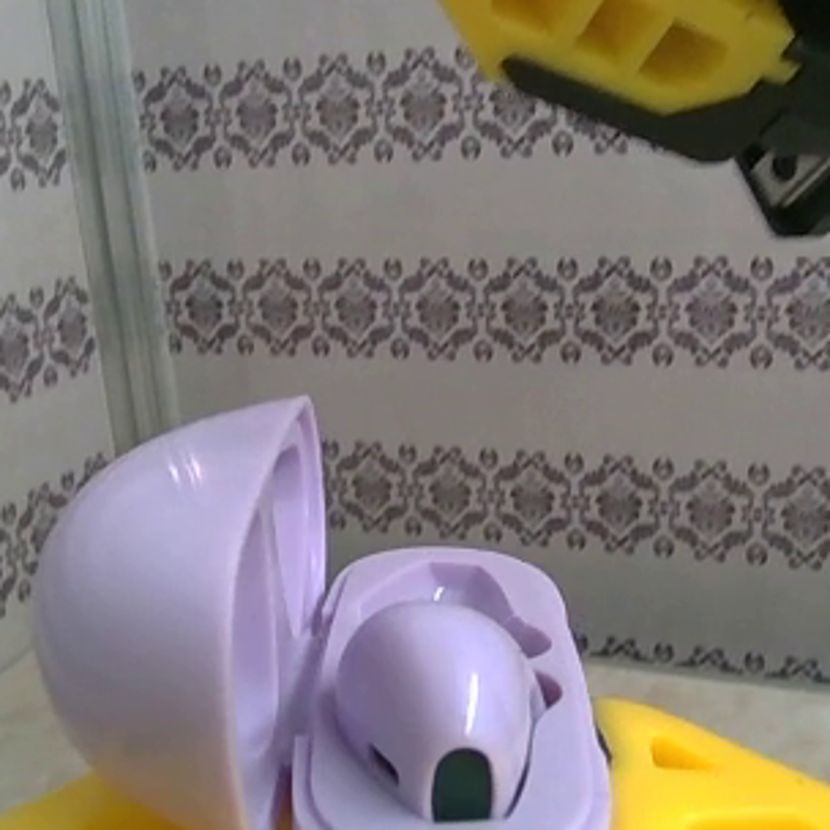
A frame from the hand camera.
need width of the lilac earbud at pixel (435, 681)
Give it in metres. Answer in JSON.
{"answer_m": 0.013}
dist the lid at pixel (178, 571) to the lilac earbud at pixel (435, 681) in metres? Answer in JSON.
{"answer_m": 0.017}
Tell me the distance from the camera to the lid at pixel (178, 571). Give it in metres. Answer in JSON.
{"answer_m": 0.063}
